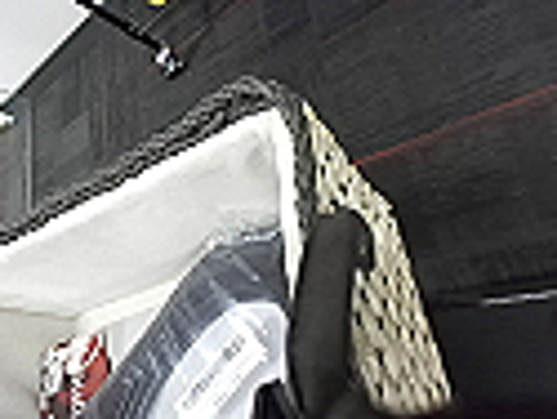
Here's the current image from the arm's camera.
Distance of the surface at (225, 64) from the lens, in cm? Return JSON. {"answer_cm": 115.2}
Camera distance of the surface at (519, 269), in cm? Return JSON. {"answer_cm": 70.5}
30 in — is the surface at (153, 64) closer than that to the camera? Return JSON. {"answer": false}
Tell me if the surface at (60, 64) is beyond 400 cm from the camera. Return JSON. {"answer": false}
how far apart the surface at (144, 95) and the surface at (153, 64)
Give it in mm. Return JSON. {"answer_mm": 115}
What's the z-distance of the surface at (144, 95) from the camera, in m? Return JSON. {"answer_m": 1.343}
